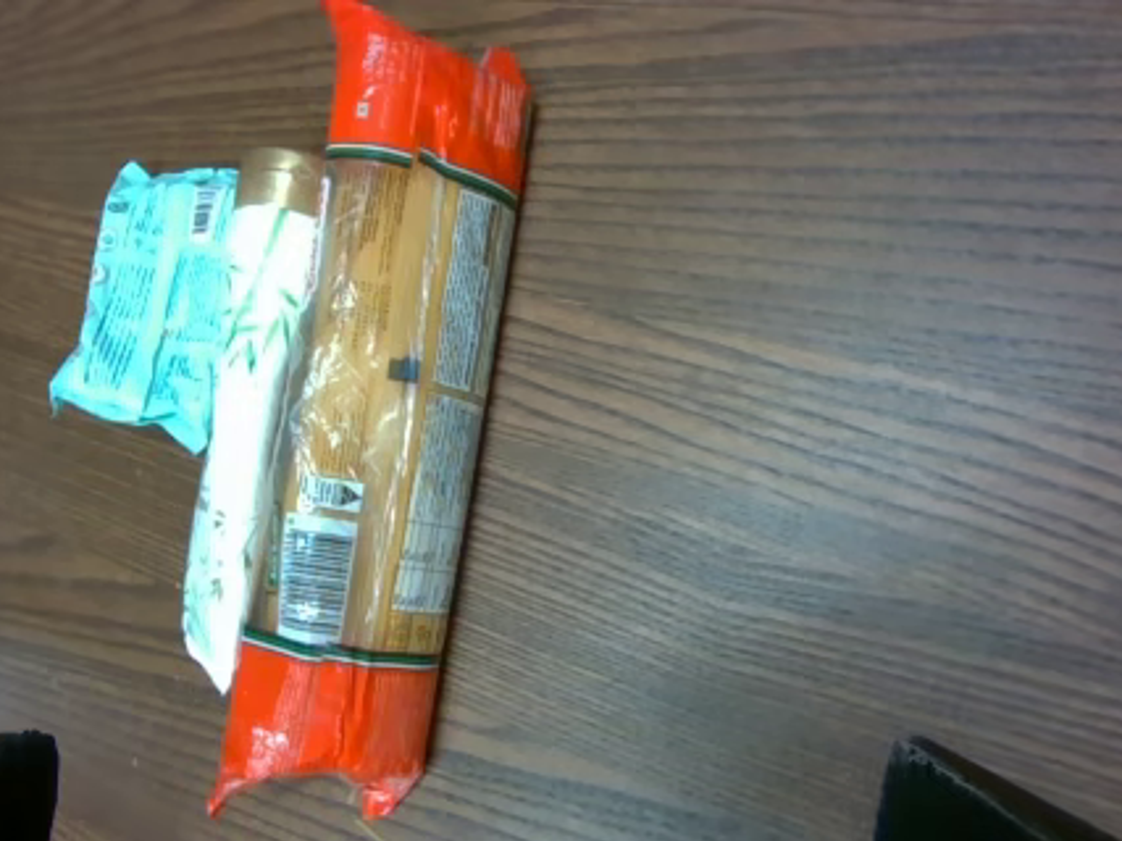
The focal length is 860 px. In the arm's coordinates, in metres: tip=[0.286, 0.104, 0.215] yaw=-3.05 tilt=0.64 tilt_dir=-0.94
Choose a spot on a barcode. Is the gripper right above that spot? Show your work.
Barcode: at (319, 540)
Going straight down, the gripper lands at: (686, 632)
Offset right in the picture ≈ -0.121 m
Offset up in the picture ≈ 0.031 m
Picture right, in the arm's axes = (cos(yaw), sin(yaw)) = (cos(-3.05), sin(-3.05)) = (-0.996, -0.091)
Picture up, in the arm's axes = (-sin(yaw), cos(yaw)) = (0.091, -0.996)
Move = offset right · picture right + offset up · picture up = -0.121 · (-0.996, -0.091) + 0.031 · (0.091, -0.996) = (0.123, -0.020) m
Target = tip + move = (0.286, 0.104) + (0.123, -0.020) = (0.409, 0.084) m
Distance to move = √(0.123² + (-0.020)²) = 0.125 m
Lined up (within 0.02 m)? 0.125 ≥ 0.02, so no
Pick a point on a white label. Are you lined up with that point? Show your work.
White label: at (453, 416)
Going straight down, the gripper lands at: (686, 632)
Offset right in the picture ≈ -0.082 m
Offset up in the picture ≈ 0.079 m
Picture right, in the arm's axes = (cos(yaw), sin(yaw)) = (cos(-3.05), sin(-3.05)) = (-0.996, -0.091)
Picture up, in the arm's axes = (-sin(yaw), cos(yaw)) = (0.091, -0.996)
Move = offset right · picture right + offset up · picture up = -0.082 · (-0.996, -0.091) + 0.079 · (0.091, -0.996) = (0.089, -0.071) m
Target = tip + move = (0.286, 0.104) + (0.089, -0.071) = (0.375, 0.033) m
Distance to move = √(0.089² + (-0.071)²) = 0.114 m
Lined up (within 0.02 m)? 0.114 ≥ 0.02, so no
